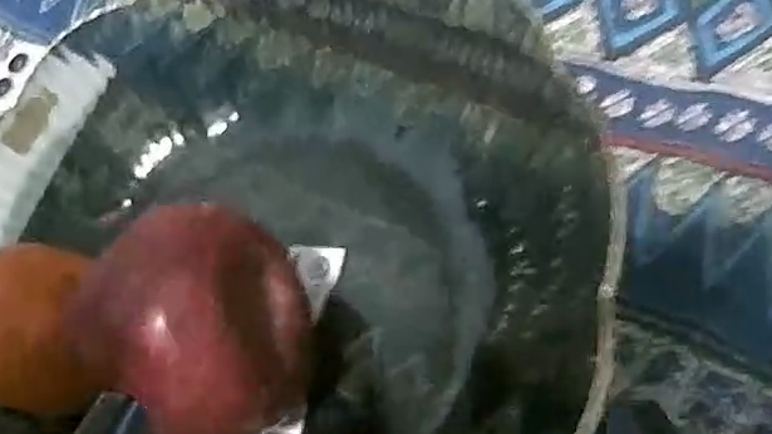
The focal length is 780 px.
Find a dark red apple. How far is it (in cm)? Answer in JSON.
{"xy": [195, 311], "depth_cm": 18.4}
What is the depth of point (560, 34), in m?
0.261
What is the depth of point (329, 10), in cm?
26.5
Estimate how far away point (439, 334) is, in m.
0.231
